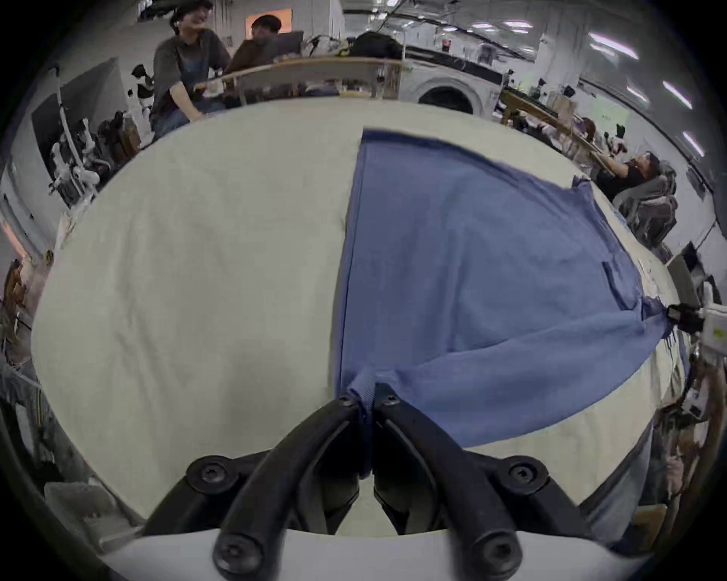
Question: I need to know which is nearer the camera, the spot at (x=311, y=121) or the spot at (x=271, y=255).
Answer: the spot at (x=271, y=255)

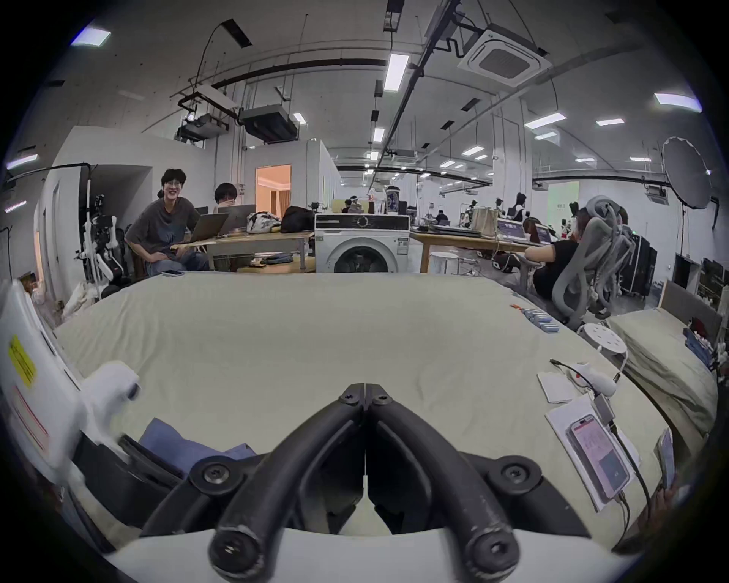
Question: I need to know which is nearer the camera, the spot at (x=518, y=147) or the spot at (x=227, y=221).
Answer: the spot at (x=227, y=221)

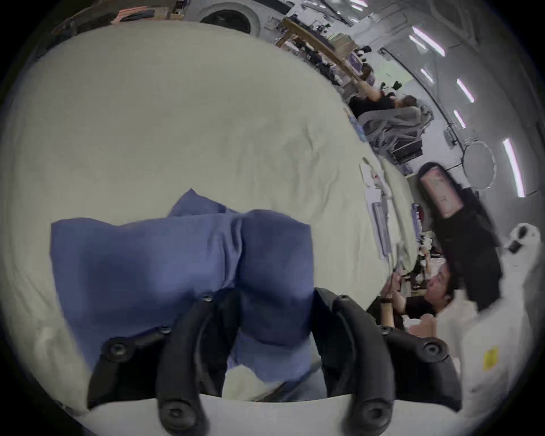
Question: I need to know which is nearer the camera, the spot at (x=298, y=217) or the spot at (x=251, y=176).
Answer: the spot at (x=251, y=176)

